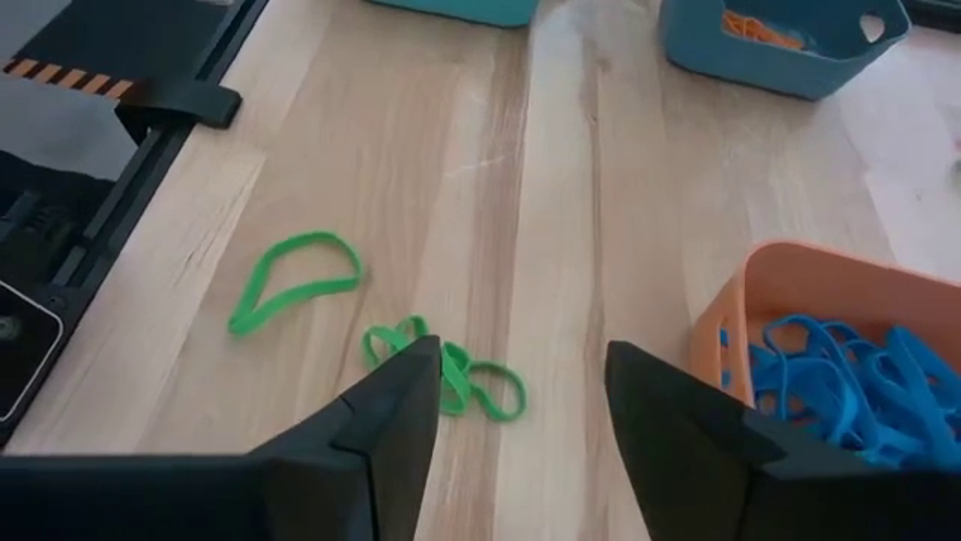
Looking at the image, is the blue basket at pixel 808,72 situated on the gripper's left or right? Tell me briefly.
right
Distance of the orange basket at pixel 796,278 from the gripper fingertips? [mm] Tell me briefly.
roughly 172 mm
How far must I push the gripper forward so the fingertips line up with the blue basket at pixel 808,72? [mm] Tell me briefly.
Roughly 269 mm.
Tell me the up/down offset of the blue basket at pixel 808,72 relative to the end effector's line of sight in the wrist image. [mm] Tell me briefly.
The blue basket at pixel 808,72 is 68 mm up.
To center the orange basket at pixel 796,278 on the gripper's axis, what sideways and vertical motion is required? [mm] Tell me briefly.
It's 132 mm right and 24 mm down.
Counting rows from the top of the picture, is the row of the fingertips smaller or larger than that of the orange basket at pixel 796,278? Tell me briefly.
The row number is larger for the fingertips.
